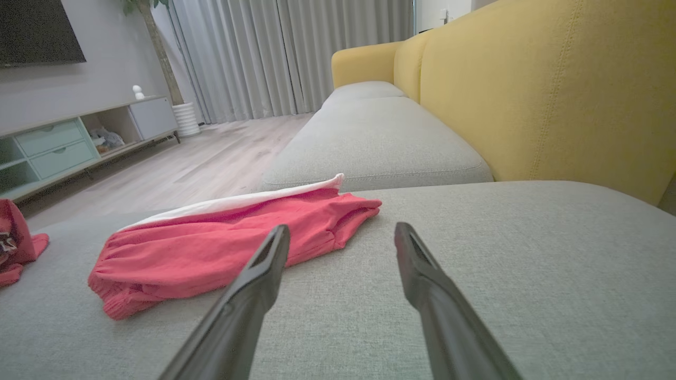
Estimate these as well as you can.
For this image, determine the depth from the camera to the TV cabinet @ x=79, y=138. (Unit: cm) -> It's roughly 180 cm from the lens.
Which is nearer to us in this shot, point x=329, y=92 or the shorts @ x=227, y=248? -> Looks like the shorts @ x=227, y=248.
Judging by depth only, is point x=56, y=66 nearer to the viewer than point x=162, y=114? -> Yes
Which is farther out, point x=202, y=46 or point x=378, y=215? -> It would be point x=202, y=46.
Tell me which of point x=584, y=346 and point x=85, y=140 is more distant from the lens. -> Looks like point x=85, y=140.
